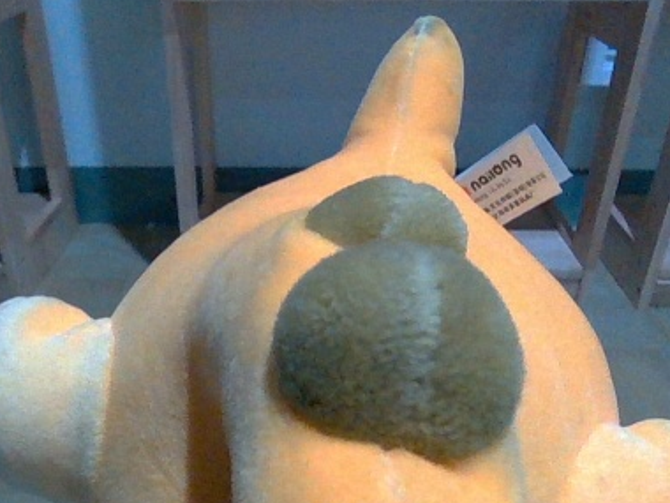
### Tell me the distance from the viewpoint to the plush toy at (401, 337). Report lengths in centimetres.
roughly 6.3 centimeters

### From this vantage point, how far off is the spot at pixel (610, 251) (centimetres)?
roughly 125.5 centimeters

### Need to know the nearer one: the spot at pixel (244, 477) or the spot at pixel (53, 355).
the spot at pixel (244, 477)

